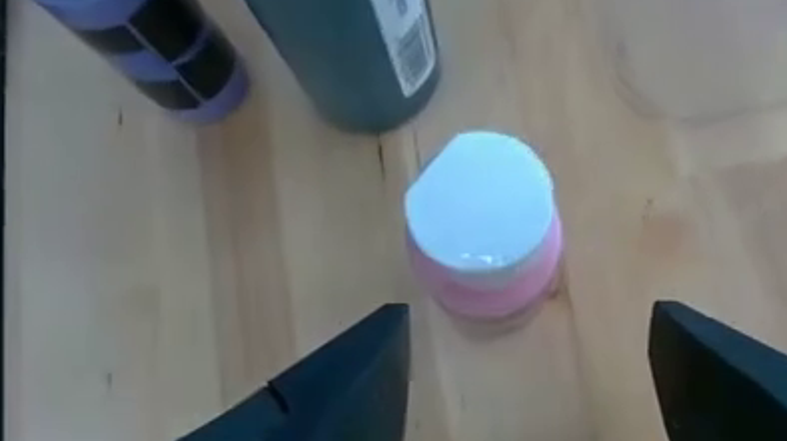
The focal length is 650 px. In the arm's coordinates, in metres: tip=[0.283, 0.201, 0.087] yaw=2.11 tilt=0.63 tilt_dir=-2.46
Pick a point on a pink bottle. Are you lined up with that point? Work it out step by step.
Pink bottle: at (482, 218)
Spot straight below the gripper: (551, 364)
Offset right in the image ≈ -0.010 m
Offset up in the image ≈ 0.020 m
Image right, in the arm's axes = (cos(yaw), sin(yaw)) = (cos(2.11), sin(2.11)) = (-0.513, 0.858)
Image up, in the arm's axes = (-sin(yaw), cos(yaw)) = (-0.858, -0.513)
Move = offset right × image right + offset up × image up = -0.010 × (-0.513, 0.858) + 0.020 × (-0.858, -0.513) = (-0.012, -0.019) m
Target = tip + move = (0.283, 0.201) + (-0.012, -0.019) = (0.271, 0.182) m
Length of the move = √((-0.012)² + (-0.019)²) = 0.022 m
Lined up (within 0.02 m)? 0.022 ≥ 0.02, so no
